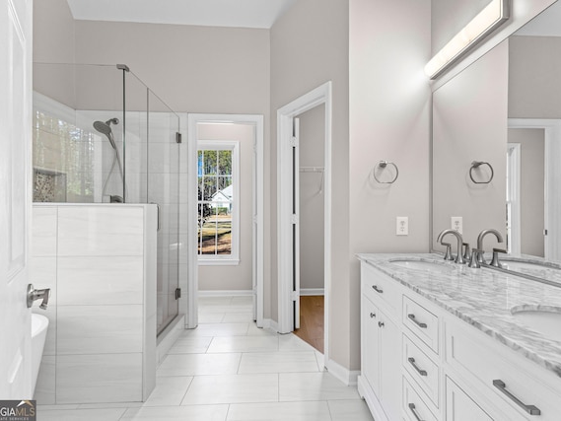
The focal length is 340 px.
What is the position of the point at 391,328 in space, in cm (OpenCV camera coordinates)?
(55, 58, 167)

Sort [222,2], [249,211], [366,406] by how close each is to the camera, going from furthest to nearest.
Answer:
[249,211] > [222,2] > [366,406]

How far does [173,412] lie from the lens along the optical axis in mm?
2054

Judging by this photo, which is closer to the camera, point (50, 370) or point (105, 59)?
point (50, 370)

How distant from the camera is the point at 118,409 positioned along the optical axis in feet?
6.91

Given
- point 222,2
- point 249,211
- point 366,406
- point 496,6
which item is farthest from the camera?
point 249,211

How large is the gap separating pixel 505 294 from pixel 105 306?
214 cm

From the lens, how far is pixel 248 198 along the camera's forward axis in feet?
15.3

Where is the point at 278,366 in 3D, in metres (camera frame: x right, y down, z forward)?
(-0.01, 1.20, 2.62)

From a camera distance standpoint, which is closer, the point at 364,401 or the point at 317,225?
the point at 364,401

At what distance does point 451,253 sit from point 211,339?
2.23 metres

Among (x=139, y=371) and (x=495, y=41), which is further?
(x=139, y=371)

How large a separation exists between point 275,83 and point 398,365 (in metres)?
2.76

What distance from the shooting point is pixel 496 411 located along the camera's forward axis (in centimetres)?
89

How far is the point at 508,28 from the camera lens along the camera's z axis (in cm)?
164

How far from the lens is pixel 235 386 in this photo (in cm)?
233

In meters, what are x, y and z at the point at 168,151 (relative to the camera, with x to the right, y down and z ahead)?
(-1.06, -0.56, 3.24)

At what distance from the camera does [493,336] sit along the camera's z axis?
2.83 feet

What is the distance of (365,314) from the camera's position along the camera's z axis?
2.13 meters

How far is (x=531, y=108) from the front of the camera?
4.62 feet

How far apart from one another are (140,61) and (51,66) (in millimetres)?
1174

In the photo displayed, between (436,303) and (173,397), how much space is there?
6.01 ft

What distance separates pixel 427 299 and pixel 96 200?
6.84ft
